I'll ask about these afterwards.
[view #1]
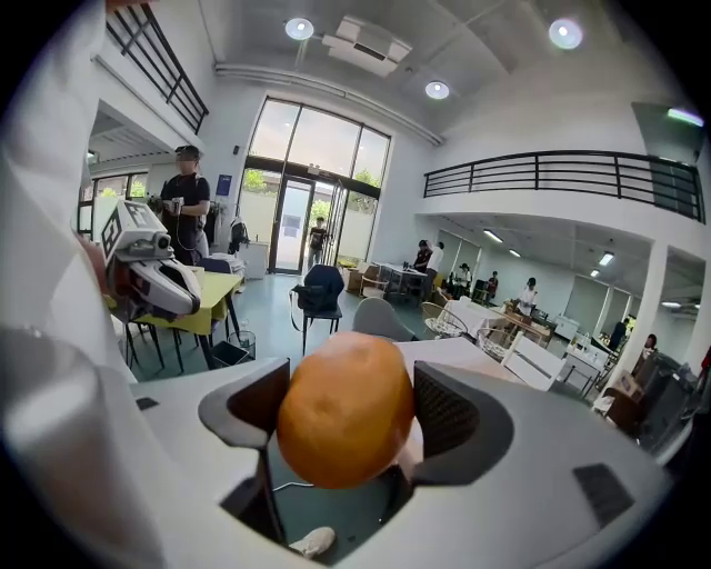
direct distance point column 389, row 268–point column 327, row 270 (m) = 2.3
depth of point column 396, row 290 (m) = 3.7
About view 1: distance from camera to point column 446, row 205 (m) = 3.7
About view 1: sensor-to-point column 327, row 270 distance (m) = 1.8
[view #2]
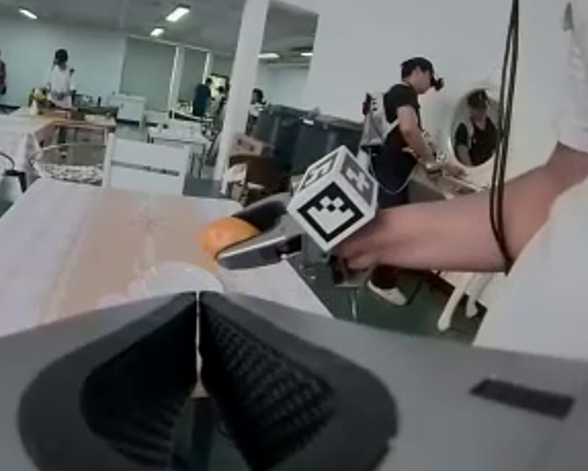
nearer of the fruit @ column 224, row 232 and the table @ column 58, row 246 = fruit
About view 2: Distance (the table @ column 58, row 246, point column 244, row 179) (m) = 2.0
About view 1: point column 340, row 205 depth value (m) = 4.1
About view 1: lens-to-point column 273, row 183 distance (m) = 3.4
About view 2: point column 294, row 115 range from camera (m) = 2.8
